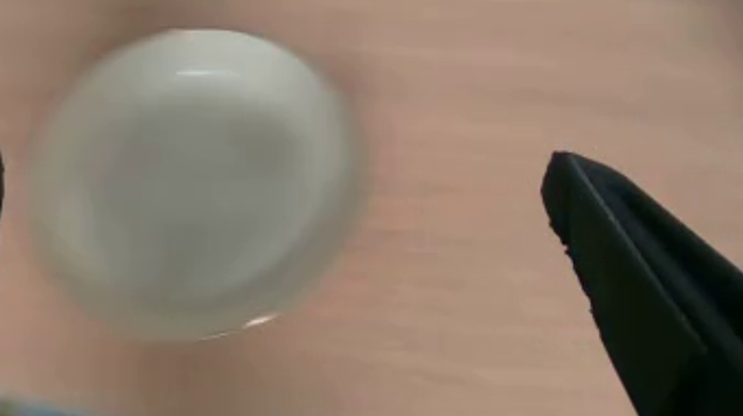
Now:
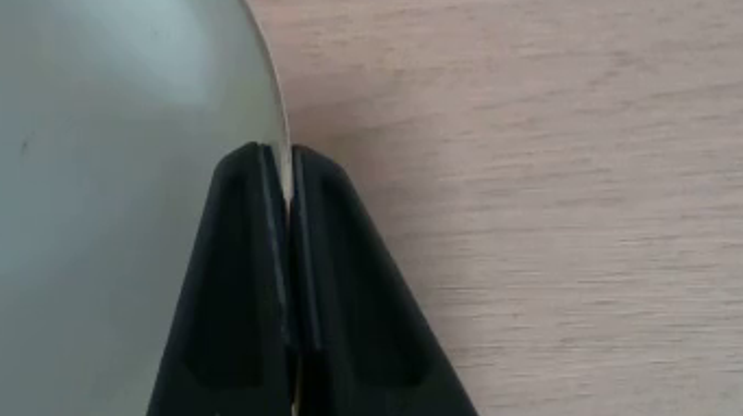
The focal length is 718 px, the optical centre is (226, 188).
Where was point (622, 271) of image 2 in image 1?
[541, 305]
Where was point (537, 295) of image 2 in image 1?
[495, 308]
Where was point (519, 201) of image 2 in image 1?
[494, 261]
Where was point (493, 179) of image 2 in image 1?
[483, 248]
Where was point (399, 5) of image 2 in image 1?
[451, 156]
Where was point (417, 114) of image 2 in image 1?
[450, 209]
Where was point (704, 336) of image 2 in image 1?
[579, 346]
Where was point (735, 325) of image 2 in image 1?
[596, 343]
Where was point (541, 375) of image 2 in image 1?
[490, 348]
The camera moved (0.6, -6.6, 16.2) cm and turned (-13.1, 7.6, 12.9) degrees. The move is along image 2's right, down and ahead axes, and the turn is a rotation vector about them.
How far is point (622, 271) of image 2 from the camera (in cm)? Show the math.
Match in image 1: (541, 305)
Lens distortion: small
With the camera's turn undone = (541, 305) rotated by (13.1, -7.6, -12.9) degrees = (432, 80)
Disparity in y = 80 - 271 = -191 px
Pixels from centre = 80 - 188 = -108 px
Depth = (focal length · move down - pixels from centre · move ahead) / disparity = (718 · (-6.6) - (-108) · 16.2) / (-191) = (-4738.8 - (-1749.6)) / (-191) = -2989.2 / (-191) = 15.7 cm
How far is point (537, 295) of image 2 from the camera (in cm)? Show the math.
Match in image 1: (495, 308)
Lens distortion: small
With the camera's turn undone = (495, 308) rotated by (13.1, -7.6, -12.9) degrees = (392, 92)
Disparity in y = 92 - 295 = -203 px
Pixels from centre = 92 - 188 = -96 px
Depth = (focal length · move down - pixels from centre · move ahead) / disparity = (718 · (-6.6) - (-96) · 16.2) / (-203) = (-4738.8 - (-1555.2)) / (-203) = -3183.6 / (-203) = 15.7 cm
